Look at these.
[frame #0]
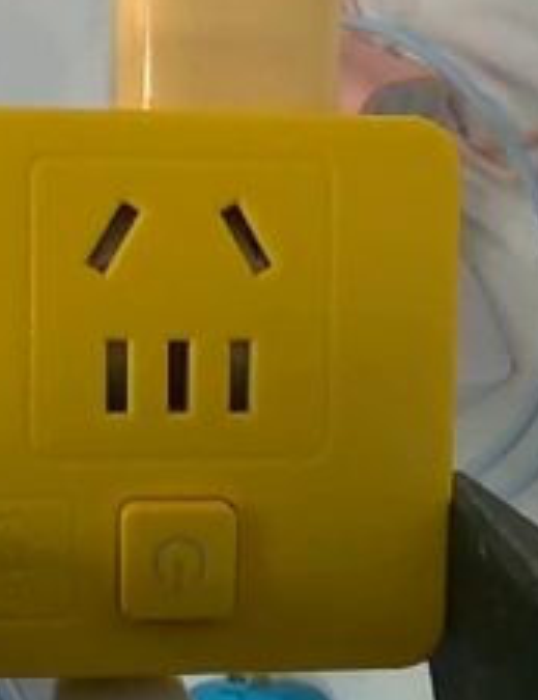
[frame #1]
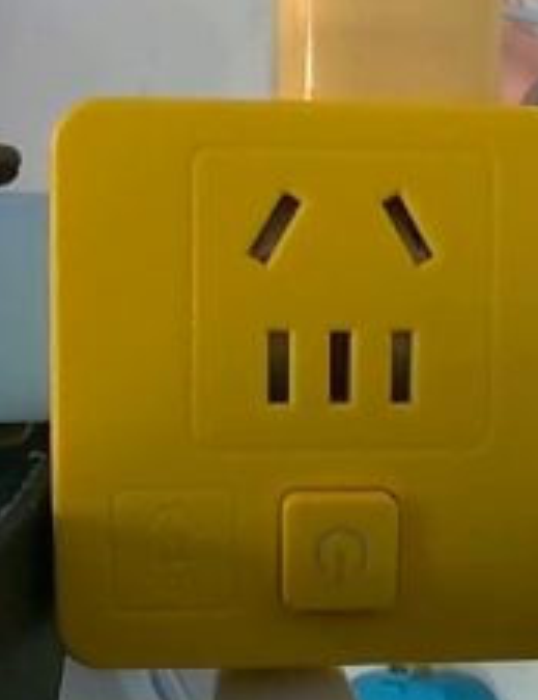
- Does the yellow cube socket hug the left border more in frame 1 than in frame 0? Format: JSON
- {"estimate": "no"}
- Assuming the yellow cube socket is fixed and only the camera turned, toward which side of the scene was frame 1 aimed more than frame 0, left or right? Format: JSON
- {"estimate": "left"}
